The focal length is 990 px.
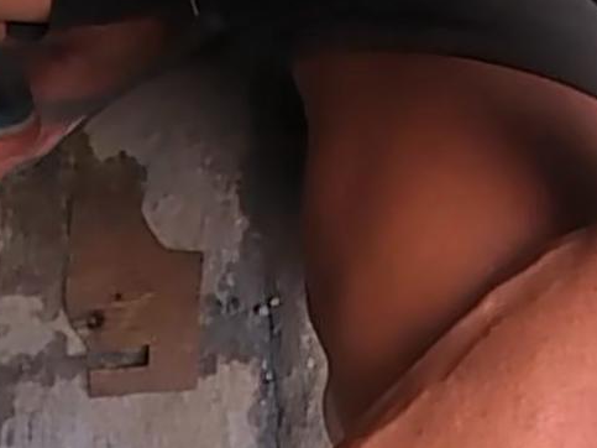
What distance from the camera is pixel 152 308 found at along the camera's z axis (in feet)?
2.264

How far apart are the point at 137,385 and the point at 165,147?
0.596 feet

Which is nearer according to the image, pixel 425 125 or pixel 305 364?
pixel 425 125

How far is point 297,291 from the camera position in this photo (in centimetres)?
69.6

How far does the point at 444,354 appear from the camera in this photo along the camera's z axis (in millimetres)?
254

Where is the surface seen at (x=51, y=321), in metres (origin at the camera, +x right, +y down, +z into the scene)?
(-0.171, 0.067, 0.692)

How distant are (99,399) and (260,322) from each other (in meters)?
0.119

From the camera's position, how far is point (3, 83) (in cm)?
68.6

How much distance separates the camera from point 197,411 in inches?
26.07

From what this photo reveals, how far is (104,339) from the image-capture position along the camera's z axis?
26.95 inches

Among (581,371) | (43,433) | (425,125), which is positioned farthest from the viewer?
(43,433)

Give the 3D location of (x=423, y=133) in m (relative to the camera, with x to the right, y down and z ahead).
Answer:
(0.043, -0.032, 0.340)

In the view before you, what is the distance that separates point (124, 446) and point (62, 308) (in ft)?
0.351

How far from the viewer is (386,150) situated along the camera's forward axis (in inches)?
13.51

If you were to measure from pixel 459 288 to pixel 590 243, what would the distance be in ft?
0.156

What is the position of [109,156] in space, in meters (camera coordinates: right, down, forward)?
(-0.142, -0.051, 0.745)

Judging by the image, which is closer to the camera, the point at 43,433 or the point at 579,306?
the point at 579,306

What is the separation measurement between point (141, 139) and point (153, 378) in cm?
18.5

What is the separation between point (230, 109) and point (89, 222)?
0.446ft

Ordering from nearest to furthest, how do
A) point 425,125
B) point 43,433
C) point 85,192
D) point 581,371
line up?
point 581,371 → point 425,125 → point 43,433 → point 85,192

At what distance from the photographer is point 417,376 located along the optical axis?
0.254 m

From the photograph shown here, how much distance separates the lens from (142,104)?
0.757m

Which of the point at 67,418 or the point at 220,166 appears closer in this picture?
the point at 67,418
